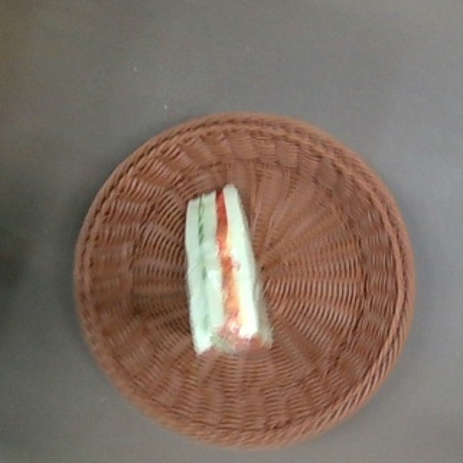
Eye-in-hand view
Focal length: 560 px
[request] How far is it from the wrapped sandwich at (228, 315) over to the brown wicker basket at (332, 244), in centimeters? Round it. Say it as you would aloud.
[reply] Fourteen centimetres
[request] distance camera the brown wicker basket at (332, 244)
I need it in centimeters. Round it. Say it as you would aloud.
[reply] Fifty-two centimetres
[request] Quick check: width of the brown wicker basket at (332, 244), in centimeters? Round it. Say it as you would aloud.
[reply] Twenty-nine centimetres
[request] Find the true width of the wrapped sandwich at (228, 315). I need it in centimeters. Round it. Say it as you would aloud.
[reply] Five centimetres
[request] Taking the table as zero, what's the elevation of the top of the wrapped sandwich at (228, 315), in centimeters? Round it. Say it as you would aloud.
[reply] Thirteen centimetres
